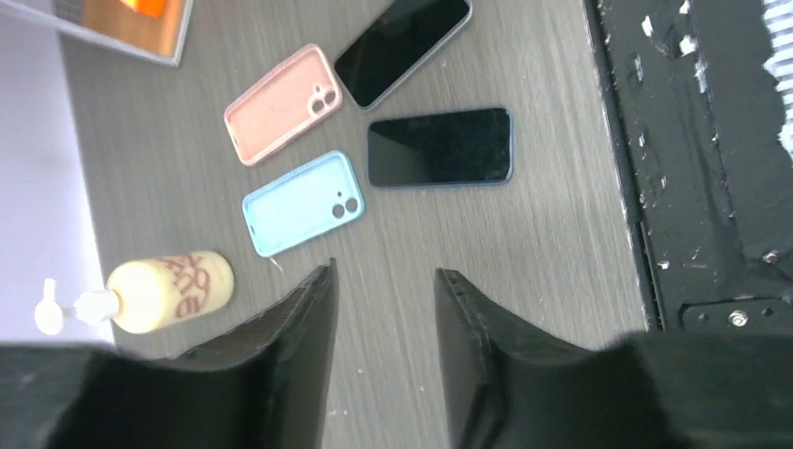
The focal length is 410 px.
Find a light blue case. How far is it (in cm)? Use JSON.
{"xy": [293, 210], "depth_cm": 46.8}
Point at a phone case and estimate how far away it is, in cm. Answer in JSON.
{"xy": [293, 97], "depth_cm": 45.9}
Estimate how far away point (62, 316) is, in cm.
35.3
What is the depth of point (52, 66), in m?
0.616
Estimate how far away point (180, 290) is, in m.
0.433
